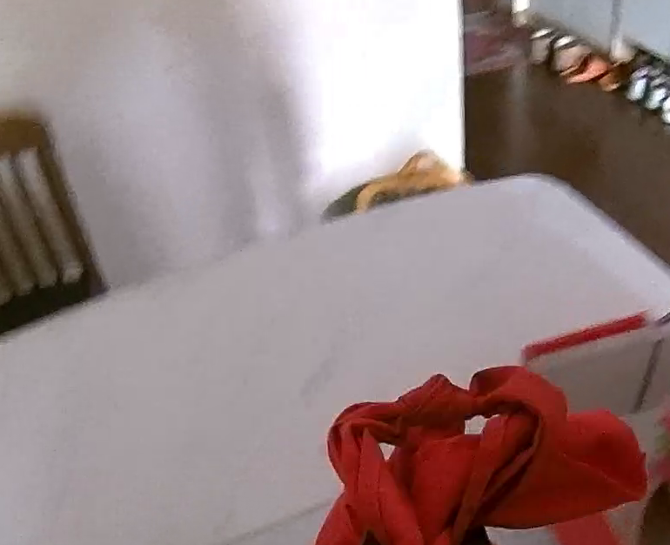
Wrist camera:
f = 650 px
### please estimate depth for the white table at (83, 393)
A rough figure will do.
0.5 m.

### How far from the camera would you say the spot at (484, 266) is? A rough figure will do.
0.6 m, roughly.

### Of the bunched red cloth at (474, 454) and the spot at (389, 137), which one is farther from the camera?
My answer is the spot at (389, 137).

